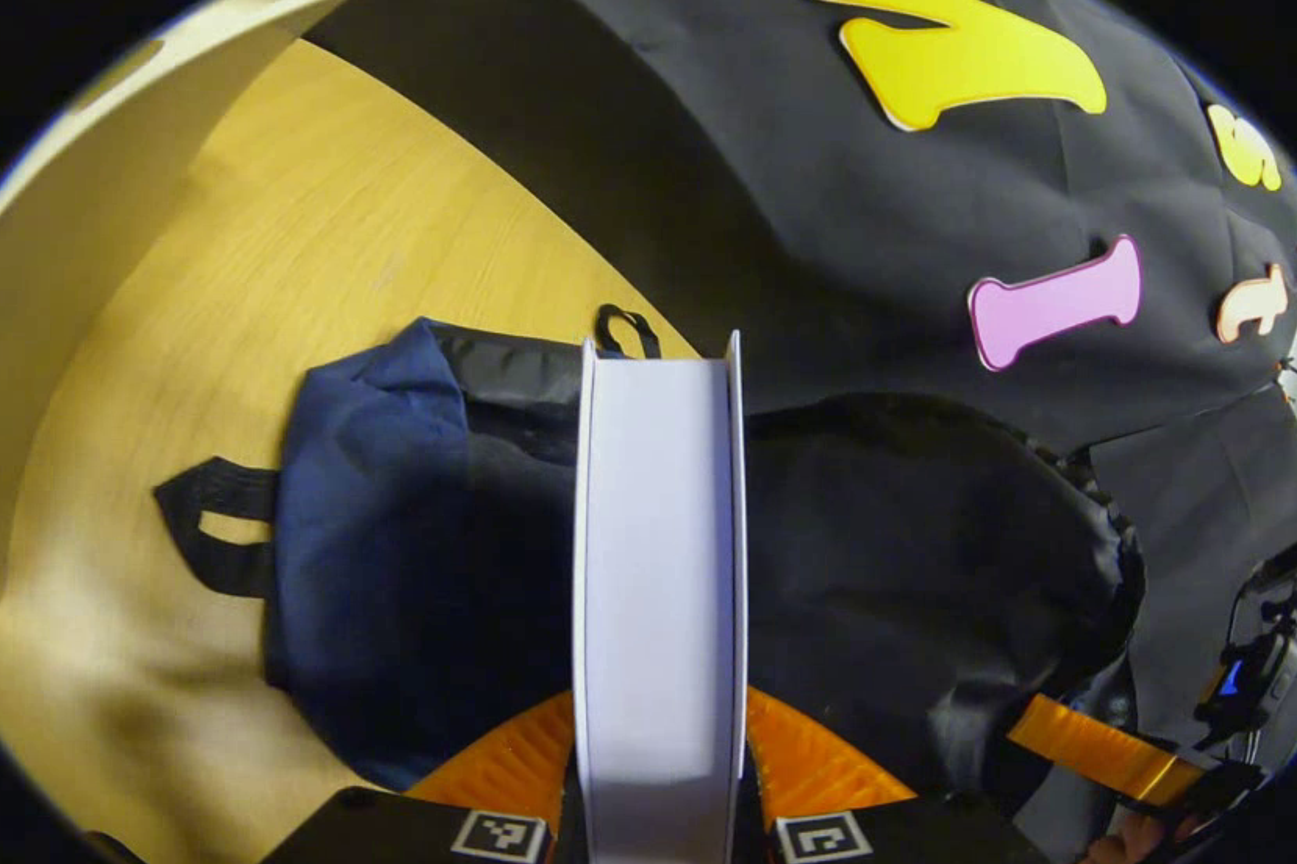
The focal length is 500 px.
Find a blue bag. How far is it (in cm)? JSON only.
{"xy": [378, 541], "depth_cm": 19.7}
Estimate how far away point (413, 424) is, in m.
0.22
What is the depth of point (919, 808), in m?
0.06
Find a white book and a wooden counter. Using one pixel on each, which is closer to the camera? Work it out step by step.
White book: pixel (660, 603), depth ≈ 10.1 cm
Wooden counter: pixel (300, 230), depth ≈ 19.1 cm
Comparison: 10.1 < 19.1
Closer: white book
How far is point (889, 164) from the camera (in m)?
0.31
